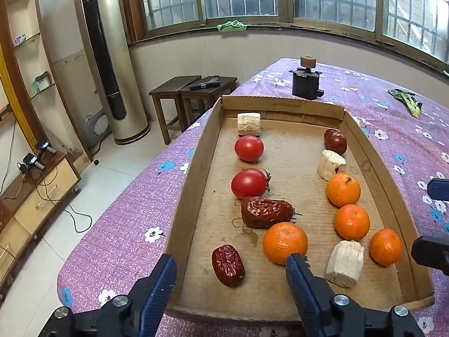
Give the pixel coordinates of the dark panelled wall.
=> The camera can't see the dark panelled wall from here.
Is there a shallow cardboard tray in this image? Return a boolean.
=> true
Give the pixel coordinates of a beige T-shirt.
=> No beige T-shirt in view, so I can't say.
